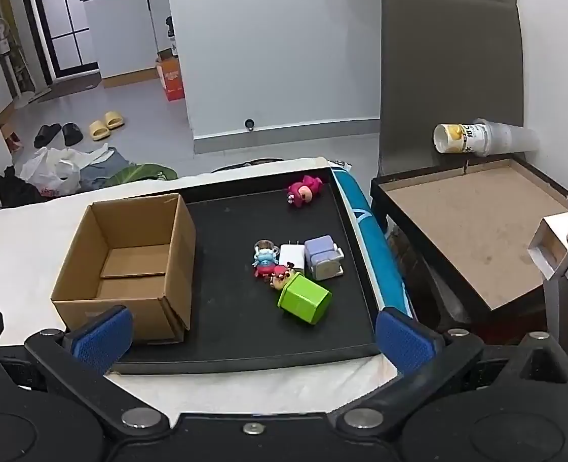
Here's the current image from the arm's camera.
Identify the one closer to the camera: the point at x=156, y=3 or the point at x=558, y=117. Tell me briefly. Pretty sure it's the point at x=558, y=117.
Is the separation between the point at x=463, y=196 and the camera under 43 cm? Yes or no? no
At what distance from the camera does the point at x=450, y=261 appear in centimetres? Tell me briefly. I'd estimate 50.8 cm.
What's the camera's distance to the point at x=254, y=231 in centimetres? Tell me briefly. About 62.1 cm.
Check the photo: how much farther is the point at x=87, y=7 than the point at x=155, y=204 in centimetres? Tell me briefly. Depth difference is 154.0 cm.
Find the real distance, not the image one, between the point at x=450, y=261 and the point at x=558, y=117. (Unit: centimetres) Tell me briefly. It's about 51.5 cm.
